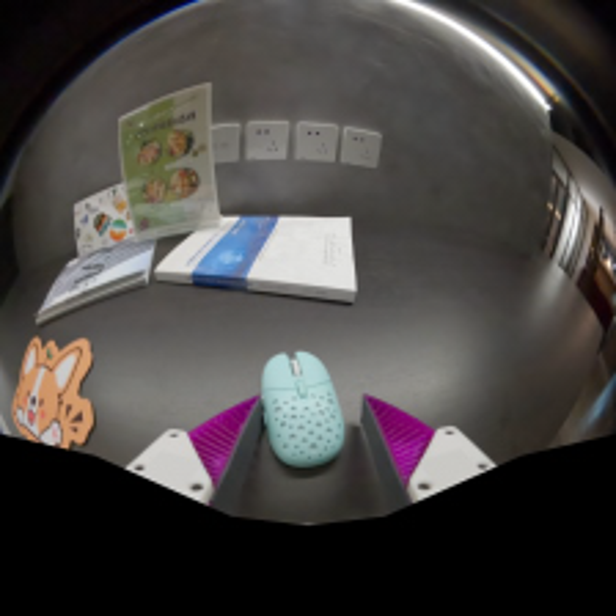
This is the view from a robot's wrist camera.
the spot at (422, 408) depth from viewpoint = 198 millimeters
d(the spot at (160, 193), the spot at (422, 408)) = 543 millimeters
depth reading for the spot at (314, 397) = 149 millimeters
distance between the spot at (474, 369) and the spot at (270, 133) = 537 millimeters
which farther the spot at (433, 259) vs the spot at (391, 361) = the spot at (433, 259)
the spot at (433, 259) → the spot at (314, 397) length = 419 millimeters
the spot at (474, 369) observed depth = 233 millimeters
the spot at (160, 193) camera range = 370 millimeters
